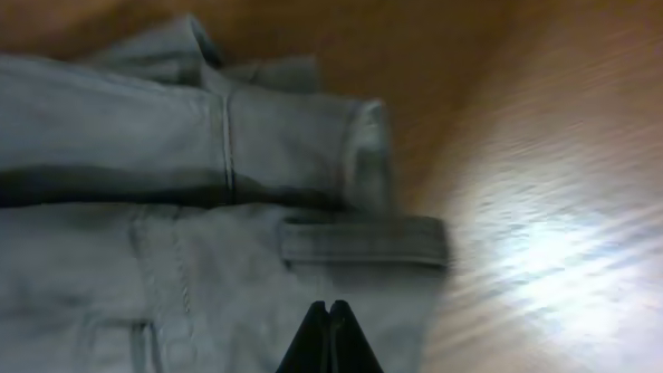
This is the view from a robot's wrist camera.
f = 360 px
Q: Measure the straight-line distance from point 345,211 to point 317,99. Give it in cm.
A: Approximately 5 centimetres.
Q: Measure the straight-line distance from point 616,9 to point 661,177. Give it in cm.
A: Approximately 8 centimetres.
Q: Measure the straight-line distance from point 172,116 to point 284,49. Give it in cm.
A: Approximately 5 centimetres.
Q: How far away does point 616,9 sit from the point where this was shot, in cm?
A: Approximately 16 centimetres.
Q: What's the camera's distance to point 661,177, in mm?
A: Approximately 176 millimetres.
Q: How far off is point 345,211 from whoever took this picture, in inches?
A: Approximately 6 inches.
